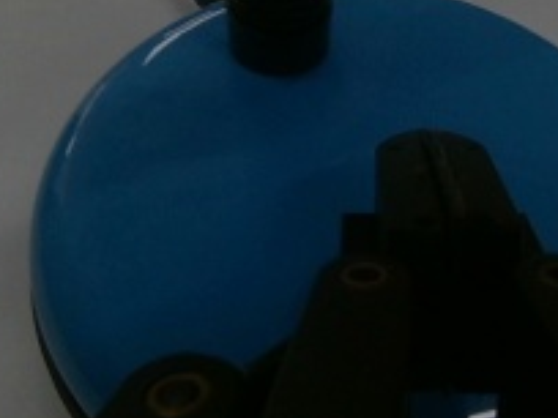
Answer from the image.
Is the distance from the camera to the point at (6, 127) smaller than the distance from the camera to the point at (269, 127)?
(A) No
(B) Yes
(A) No
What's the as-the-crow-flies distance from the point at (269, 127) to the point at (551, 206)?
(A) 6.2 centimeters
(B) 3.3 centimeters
(A) 6.2 centimeters
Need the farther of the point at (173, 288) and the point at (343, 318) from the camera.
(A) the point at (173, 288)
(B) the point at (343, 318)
(A) the point at (173, 288)
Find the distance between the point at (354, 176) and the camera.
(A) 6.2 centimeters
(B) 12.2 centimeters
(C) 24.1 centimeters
(B) 12.2 centimeters
